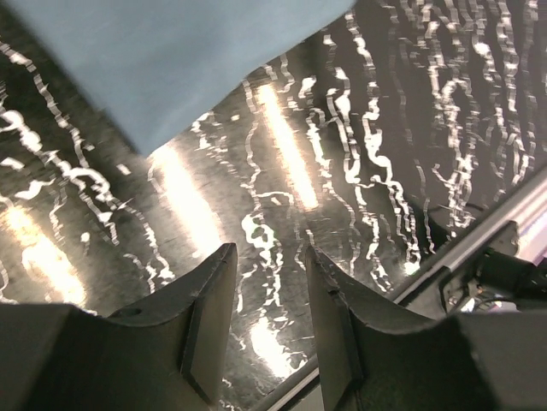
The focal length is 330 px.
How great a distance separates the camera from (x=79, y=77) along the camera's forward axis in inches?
9.06

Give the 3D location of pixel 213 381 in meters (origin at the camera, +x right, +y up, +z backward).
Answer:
(-0.018, -0.050, -0.096)

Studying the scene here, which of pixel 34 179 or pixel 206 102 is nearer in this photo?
pixel 34 179

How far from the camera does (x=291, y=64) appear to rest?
0.307 metres

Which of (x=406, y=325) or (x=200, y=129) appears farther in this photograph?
(x=200, y=129)

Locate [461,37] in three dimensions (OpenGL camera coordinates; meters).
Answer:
(0.233, 0.214, -0.412)

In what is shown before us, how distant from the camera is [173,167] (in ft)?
0.900

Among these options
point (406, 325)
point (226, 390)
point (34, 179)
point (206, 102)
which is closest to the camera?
point (406, 325)

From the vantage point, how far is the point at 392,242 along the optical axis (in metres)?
0.426

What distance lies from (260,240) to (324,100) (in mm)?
153

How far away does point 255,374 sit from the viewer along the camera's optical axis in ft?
1.181

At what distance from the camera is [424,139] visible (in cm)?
41.6

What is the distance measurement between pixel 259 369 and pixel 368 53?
0.357m

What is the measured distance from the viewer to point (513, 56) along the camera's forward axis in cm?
47.2

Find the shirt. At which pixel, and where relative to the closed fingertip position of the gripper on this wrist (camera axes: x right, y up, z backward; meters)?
(179, 59), offset (-0.071, 0.133, -0.104)

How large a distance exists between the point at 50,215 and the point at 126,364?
0.237 m

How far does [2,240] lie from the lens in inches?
8.95

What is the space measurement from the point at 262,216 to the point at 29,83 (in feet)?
0.673
